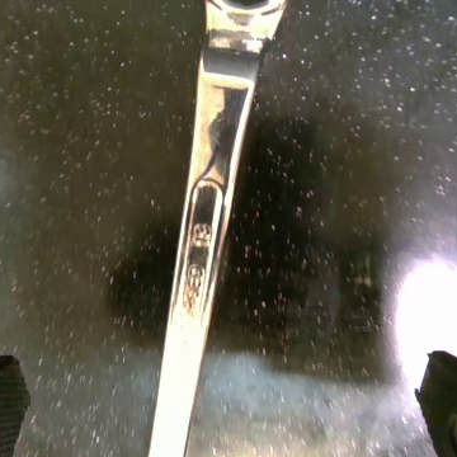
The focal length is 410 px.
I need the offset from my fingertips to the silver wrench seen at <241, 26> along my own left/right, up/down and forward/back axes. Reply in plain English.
Should be 0.2 inches to the right, 2.9 inches up and 1.9 inches forward.

